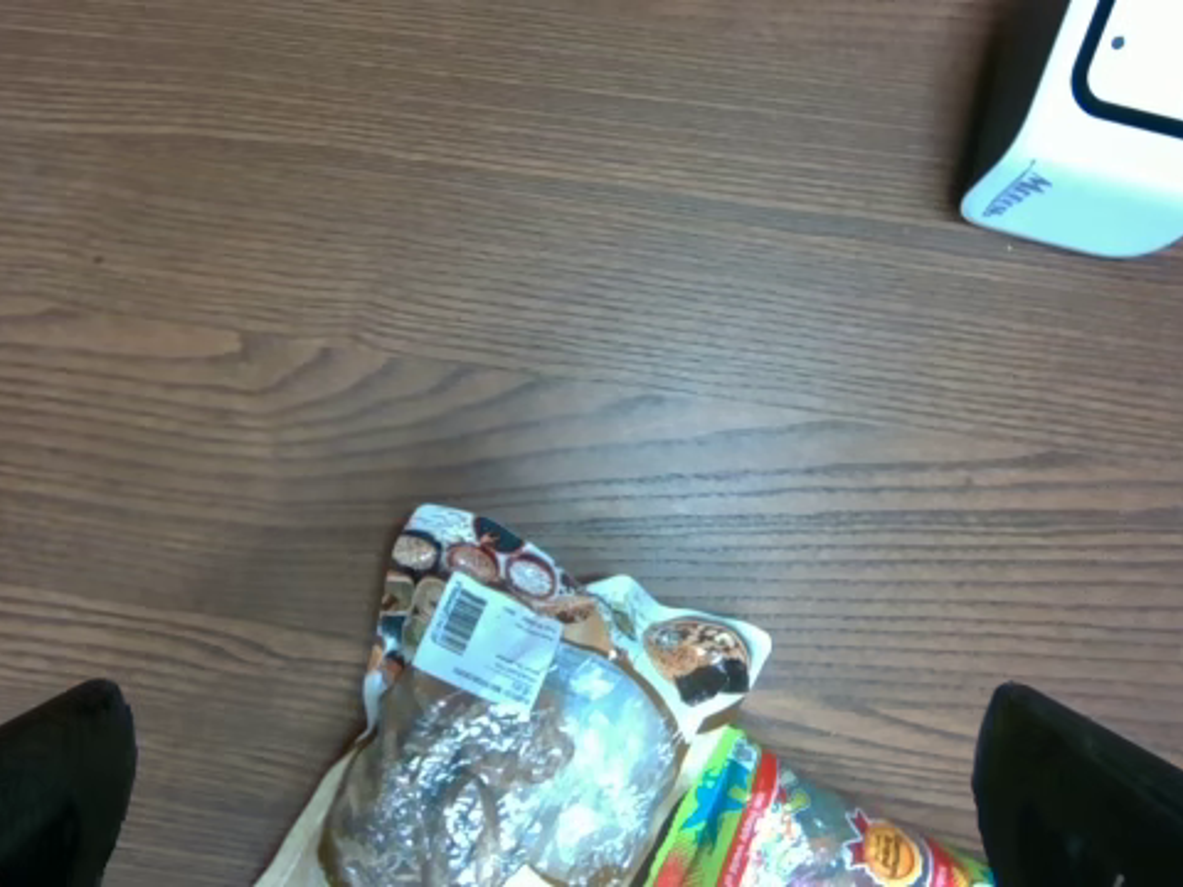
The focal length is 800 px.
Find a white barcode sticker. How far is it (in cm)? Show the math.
Pixel: (494, 634)
Opposite edges: (429, 617), (545, 672)
Apparent size = √((545 - 429)² + (672 - 617)²) = 128 px
Actual size ≈ 4.9 cm
Depth = focal length · actual size / apparent size = 800 · 4.9 / 128 = 30.6 cm
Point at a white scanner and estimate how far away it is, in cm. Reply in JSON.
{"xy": [1132, 124], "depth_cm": 29.7}
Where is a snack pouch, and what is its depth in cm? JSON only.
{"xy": [565, 755], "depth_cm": 30.1}
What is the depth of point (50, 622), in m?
0.339
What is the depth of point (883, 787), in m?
0.338
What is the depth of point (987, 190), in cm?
33.4
